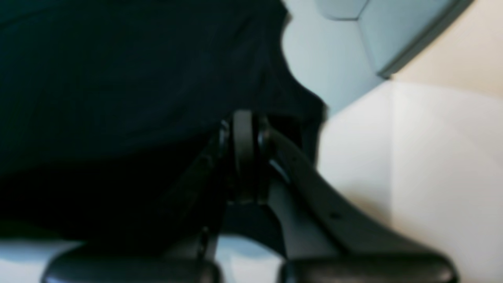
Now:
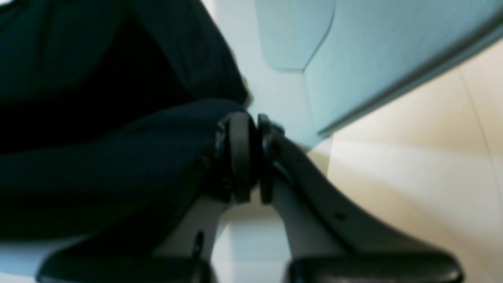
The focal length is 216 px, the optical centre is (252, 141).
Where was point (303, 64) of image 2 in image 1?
[357, 13]
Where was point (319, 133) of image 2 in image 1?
[378, 74]
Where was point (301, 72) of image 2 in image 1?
[355, 21]
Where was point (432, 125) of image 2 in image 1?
[494, 72]
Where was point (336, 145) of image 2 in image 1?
[397, 87]
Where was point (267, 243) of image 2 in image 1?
[338, 175]
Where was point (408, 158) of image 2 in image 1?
[474, 102]
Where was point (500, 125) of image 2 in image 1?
out of view
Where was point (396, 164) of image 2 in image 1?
[462, 107]
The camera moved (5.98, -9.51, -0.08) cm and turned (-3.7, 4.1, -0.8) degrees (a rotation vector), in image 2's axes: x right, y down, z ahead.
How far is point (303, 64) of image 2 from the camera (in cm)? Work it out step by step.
Same point in image 1: (357, 13)
Lens distortion: small
Corrected for the turn = (357, 13) rotated by (3.7, -4.1, 0.8) degrees = (344, -1)
Parallax in y = -1 - 64 = -65 px
Pixels from centre = -1 - 141 = -142 px
Depth = (focal length * move down - pixels from centre * move ahead) / parallax = (216 * (-9.51) - (-142) * (-0.08)) / (-65) = (-2054.16 - 11.36) / (-65) = -2065.52 / (-65) = 31.8 cm
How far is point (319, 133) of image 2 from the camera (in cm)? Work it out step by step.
Same point in image 1: (378, 74)
Lens distortion: small
Corrected for the turn = (378, 74) rotated by (3.7, -4.1, 0.8) degrees = (362, 63)
Parallax in y = 63 - 133 = -70 px
Pixels from centre = 63 - 141 = -78 px
Depth = (focal length * move down - pixels from centre * move ahead) / parallax = (216 * (-9.51) - (-78) * (-0.08)) / (-70) = (-2054.16 - 6.24) / (-70) = -2060.4 / (-70) = 29.4 cm
